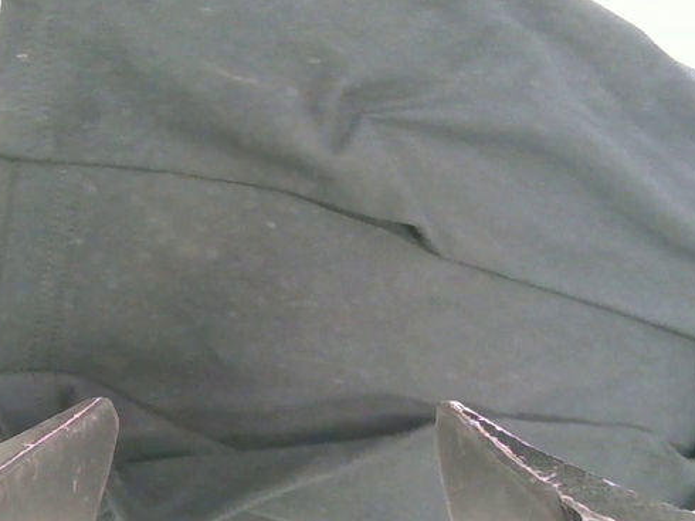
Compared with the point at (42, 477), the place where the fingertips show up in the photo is higher.
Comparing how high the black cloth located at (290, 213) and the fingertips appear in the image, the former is higher.
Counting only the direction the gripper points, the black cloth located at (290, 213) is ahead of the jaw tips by 91 mm.
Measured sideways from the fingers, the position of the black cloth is 3 mm right.
